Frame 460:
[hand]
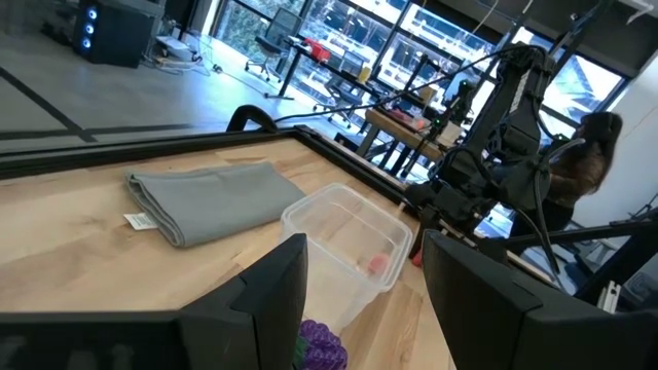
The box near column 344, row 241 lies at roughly 46.8 cm from the camera.
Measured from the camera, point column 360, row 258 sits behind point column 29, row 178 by 15.9 cm.
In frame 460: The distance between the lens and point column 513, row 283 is 6.8 cm.
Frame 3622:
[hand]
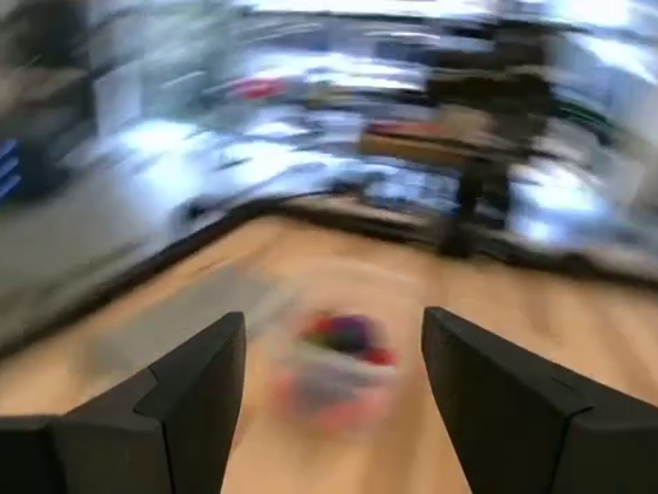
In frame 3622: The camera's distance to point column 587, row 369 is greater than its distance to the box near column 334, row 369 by 18.4 cm.
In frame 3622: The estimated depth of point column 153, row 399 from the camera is 6.0 cm.
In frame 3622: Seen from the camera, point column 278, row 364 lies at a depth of 42.7 cm.
